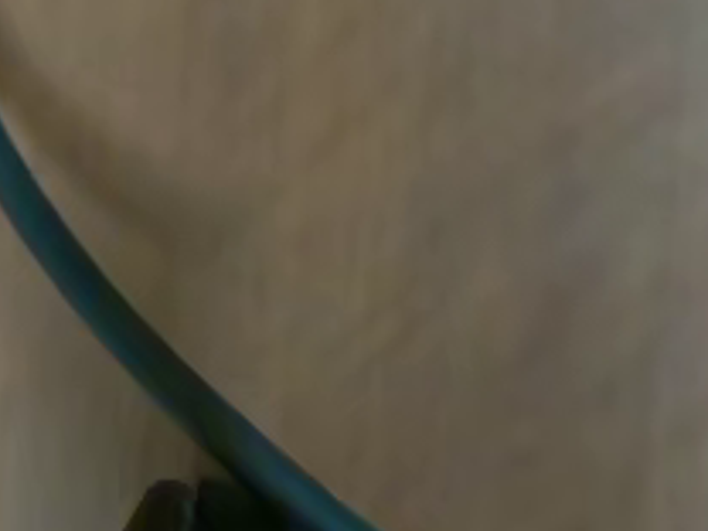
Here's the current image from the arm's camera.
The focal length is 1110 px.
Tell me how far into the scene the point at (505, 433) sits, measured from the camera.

Seen from the camera, the point at (505, 433) lies at a depth of 3.6 in.

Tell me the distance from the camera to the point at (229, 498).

The picture puts the point at (229, 498) at a depth of 3.6 in.

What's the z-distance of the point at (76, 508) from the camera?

The camera sees the point at (76, 508) at a depth of 3.9 in.

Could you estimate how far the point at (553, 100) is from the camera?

The point at (553, 100) sits 3.5 in from the camera.

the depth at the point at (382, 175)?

Along the camera's viewing axis, the point at (382, 175) is 3.7 in out.

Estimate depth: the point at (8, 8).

From the viewpoint of this photo, the point at (8, 8) is 3.9 in away.

